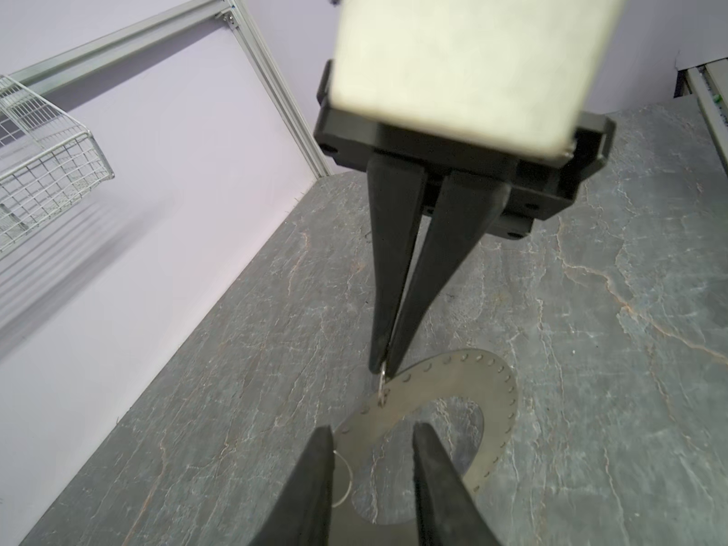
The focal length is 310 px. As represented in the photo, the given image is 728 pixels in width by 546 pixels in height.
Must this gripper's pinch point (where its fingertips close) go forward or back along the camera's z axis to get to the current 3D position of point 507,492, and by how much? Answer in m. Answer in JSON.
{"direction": "forward", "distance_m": 0.124}

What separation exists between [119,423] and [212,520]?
0.925ft

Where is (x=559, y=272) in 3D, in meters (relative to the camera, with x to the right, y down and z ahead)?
(0.202, 0.000, 0.316)

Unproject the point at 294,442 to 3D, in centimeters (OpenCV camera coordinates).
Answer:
(-7.2, 16.4, 32.0)

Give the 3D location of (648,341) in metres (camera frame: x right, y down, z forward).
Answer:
(0.225, 0.051, 0.241)

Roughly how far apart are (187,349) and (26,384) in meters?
0.194

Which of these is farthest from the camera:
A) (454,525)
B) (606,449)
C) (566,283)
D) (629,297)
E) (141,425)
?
(141,425)

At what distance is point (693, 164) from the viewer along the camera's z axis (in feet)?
1.088

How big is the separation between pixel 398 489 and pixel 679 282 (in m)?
0.288

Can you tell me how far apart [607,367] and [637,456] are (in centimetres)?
6.0

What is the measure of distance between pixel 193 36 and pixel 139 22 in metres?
0.111

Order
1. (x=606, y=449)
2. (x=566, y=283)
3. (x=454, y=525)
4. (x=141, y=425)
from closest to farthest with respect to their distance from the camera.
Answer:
1. (x=454, y=525)
2. (x=606, y=449)
3. (x=566, y=283)
4. (x=141, y=425)

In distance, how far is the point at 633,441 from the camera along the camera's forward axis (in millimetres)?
207

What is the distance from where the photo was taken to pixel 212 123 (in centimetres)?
63.4

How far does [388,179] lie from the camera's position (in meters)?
0.106

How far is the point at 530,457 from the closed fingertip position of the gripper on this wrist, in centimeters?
19.5

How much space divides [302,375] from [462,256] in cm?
31.6

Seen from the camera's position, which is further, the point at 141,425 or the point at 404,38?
the point at 141,425

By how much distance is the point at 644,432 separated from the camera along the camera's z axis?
20.7cm

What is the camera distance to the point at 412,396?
13.8 centimetres

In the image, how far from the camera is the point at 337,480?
0.417 ft

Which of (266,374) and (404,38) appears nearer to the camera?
(404,38)

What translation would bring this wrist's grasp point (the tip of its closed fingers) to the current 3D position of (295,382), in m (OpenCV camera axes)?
(-0.083, 0.074, 0.279)

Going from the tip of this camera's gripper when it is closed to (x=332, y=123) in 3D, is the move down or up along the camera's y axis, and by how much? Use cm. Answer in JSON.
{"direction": "up", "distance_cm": 9.9}

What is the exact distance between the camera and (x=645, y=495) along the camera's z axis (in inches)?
7.41

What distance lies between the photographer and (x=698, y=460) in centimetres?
18.8

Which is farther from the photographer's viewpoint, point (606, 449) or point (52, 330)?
point (52, 330)
